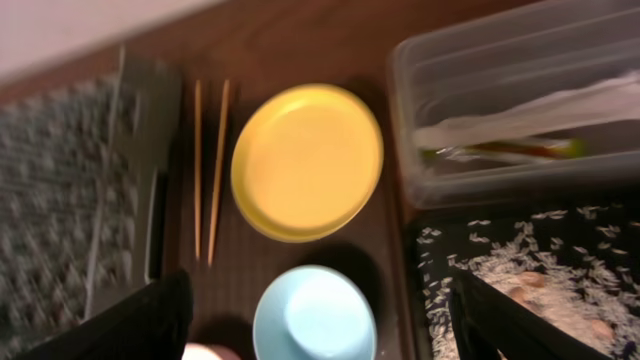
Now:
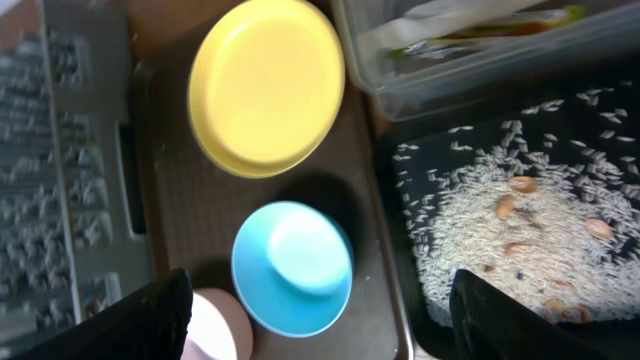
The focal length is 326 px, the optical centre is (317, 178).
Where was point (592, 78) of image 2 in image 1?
[588, 197]
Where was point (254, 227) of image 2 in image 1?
[282, 287]
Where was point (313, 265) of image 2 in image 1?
[330, 333]
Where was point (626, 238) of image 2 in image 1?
[626, 341]
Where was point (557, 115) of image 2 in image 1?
[561, 223]
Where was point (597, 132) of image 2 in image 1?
[596, 242]
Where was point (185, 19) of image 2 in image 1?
[238, 91]
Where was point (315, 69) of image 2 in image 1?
[354, 153]
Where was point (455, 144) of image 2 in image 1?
[474, 235]
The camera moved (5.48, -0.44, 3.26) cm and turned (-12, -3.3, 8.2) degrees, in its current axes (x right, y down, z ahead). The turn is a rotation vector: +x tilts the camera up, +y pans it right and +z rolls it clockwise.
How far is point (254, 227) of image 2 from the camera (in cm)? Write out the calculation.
In image 1: (282, 287)
Lens distortion: small
With the camera's turn undone = (282, 287) rotated by (12, 3.3, -8.2) degrees = (312, 217)
Parallax in x = 312 - 254 = 58 px
Pixels from centre = 312 - 317 = -5 px
Depth = (focal length × move right - pixels from centre × move ahead) / parallax = (326 × 5.48 - (-5) × 3.26) / 58 = (1786.48 - (-16.3)) / 58 = 1802.78 / 58 = 31.1 cm
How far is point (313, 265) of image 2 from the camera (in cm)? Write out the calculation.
In image 1: (330, 333)
Lens distortion: small
With the camera's turn undone = (330, 333) rotated by (12, 3.3, -8.2) degrees = (363, 252)
Parallax in x = 363 - 313 = 50 px
Pixels from centre = 363 - 317 = 46 px
Depth = (focal length × move right - pixels from centre × move ahead) / parallax = (326 × 5.48 - 46 × 3.26) / 50 = (1786.48 - 149.96) / 50 = 1636.52 / 50 = 32.7 cm
